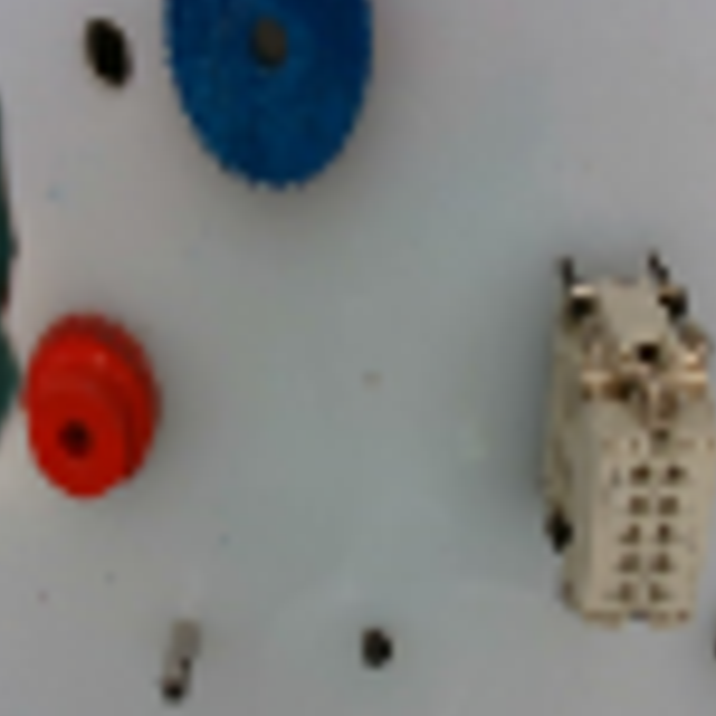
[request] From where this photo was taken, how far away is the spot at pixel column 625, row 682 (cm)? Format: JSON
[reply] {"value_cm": 35.0}
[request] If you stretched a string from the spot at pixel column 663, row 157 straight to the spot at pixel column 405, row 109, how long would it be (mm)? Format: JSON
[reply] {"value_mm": 109}
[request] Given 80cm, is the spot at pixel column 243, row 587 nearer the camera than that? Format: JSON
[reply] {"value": true}
